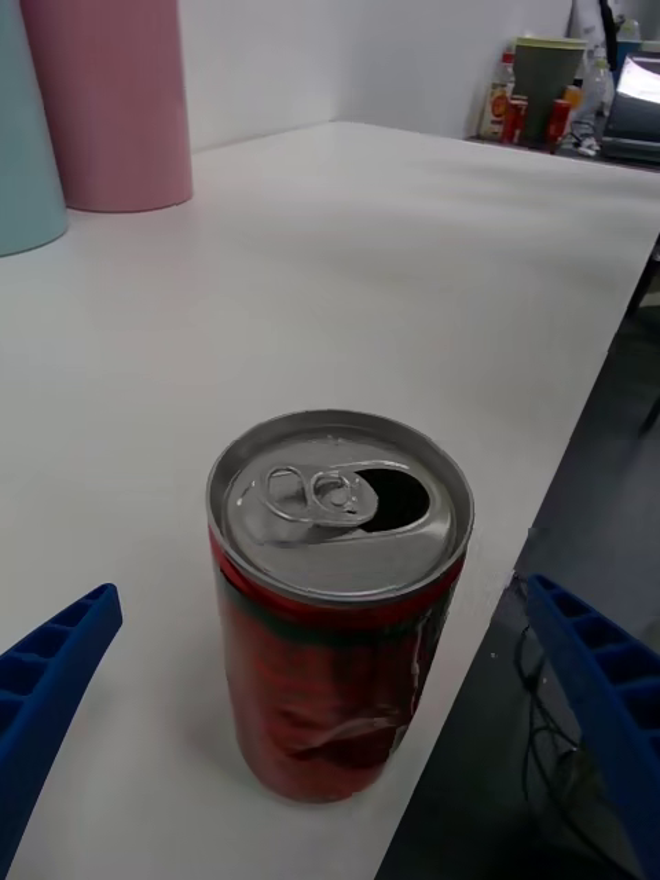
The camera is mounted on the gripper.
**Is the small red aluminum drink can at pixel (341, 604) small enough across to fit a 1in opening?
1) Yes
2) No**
2

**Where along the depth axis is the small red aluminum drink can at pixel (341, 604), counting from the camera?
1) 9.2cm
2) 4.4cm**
1

